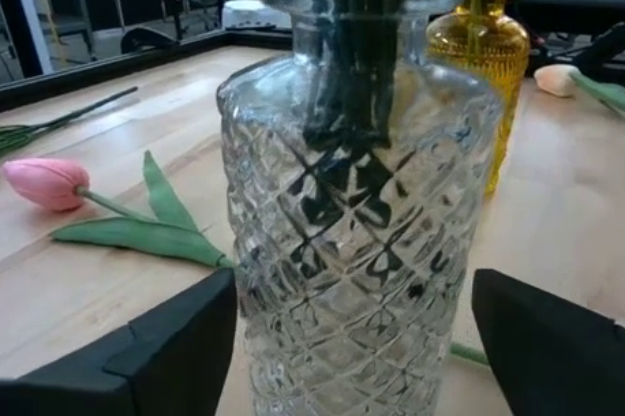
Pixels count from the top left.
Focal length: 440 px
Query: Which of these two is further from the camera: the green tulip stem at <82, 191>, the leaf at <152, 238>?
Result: The green tulip stem, by depth.
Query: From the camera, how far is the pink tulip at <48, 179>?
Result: It's roughly 25 cm from the lens.
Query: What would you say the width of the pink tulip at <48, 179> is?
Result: Probably around 3 cm.
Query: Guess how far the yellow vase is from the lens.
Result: Roughly 24 cm.
